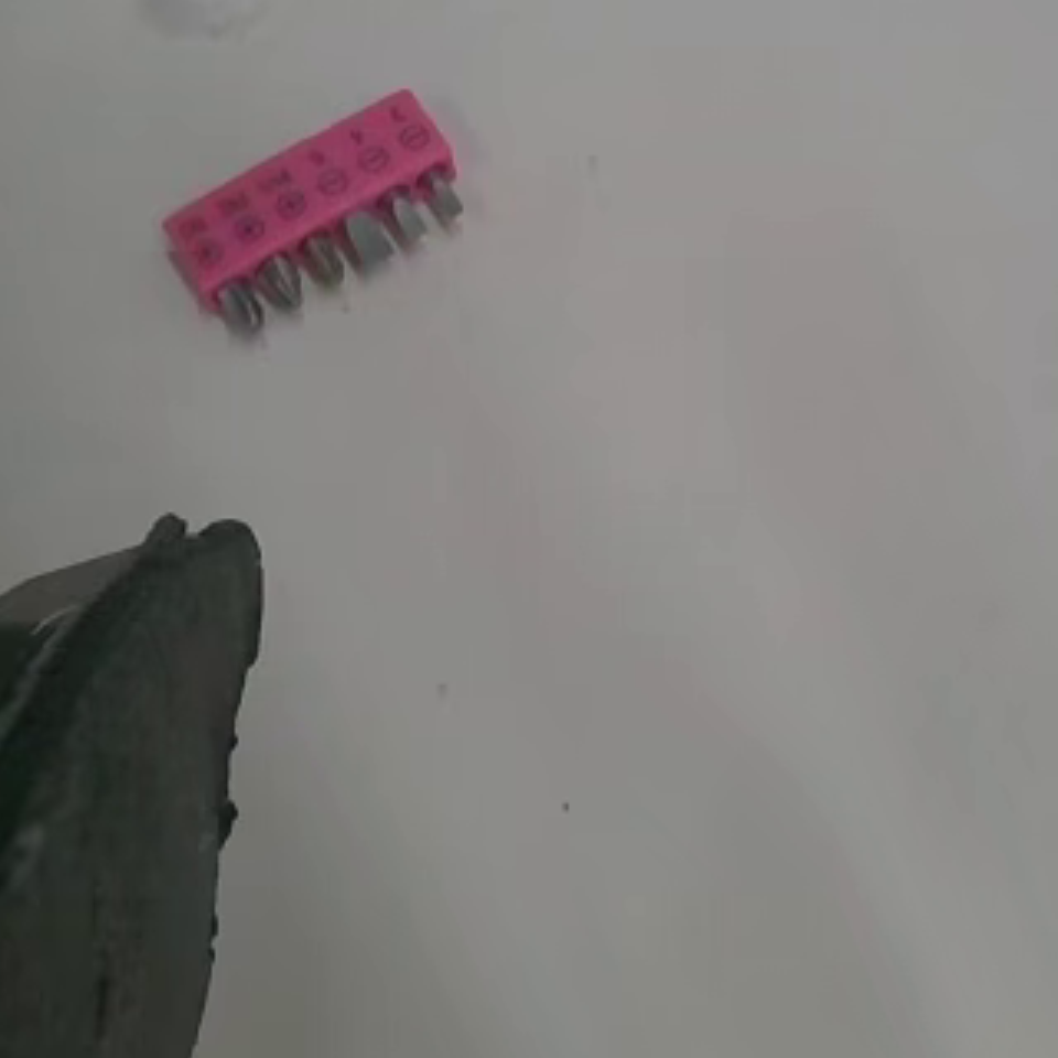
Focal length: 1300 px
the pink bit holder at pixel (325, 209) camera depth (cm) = 20.1
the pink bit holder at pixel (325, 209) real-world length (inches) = 1.8
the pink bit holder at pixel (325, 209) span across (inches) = 0.8
